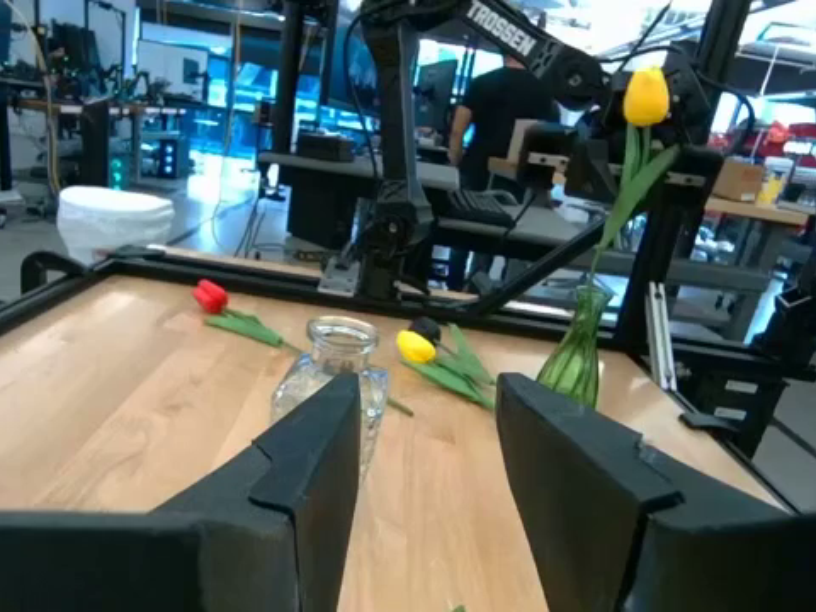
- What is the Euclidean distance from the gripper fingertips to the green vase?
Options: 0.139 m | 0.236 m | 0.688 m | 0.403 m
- 0.403 m
